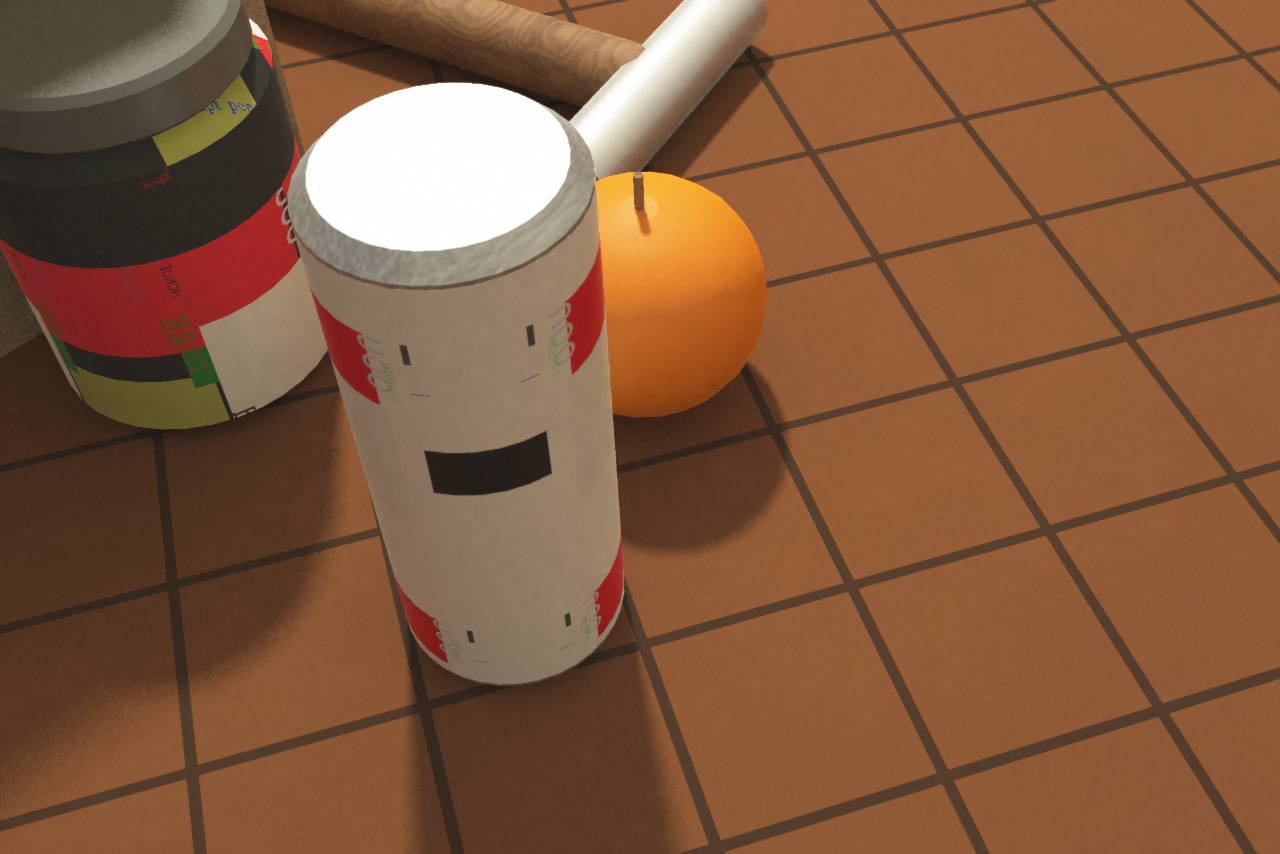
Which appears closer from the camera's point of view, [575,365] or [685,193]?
[575,365]

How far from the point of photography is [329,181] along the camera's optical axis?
233mm

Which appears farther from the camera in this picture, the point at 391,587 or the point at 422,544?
the point at 391,587

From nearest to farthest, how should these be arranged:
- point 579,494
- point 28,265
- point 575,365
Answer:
point 575,365
point 579,494
point 28,265

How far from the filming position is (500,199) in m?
0.229

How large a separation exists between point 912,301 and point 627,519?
11.2 cm

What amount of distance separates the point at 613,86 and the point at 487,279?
0.222m

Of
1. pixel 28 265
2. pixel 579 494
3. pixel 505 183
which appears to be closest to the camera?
pixel 505 183

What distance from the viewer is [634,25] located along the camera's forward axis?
496 mm

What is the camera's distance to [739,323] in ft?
1.124

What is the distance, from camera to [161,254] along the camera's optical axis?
1.066 ft

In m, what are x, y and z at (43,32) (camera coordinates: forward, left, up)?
(0.310, 0.134, 0.089)

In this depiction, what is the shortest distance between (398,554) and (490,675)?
1.59 inches

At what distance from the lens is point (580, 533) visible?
28.6cm

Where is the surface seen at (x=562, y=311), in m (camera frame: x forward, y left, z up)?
(0.239, 0.013, 0.020)

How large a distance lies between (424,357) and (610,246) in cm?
10.9

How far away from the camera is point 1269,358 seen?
381 millimetres

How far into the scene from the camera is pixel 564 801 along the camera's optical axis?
0.302 m

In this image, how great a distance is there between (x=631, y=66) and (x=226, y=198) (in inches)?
6.17

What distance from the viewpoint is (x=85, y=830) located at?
30.1cm

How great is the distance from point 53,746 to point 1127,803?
9.44 inches

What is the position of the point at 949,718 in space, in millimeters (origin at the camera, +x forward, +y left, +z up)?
(312, -70, -66)
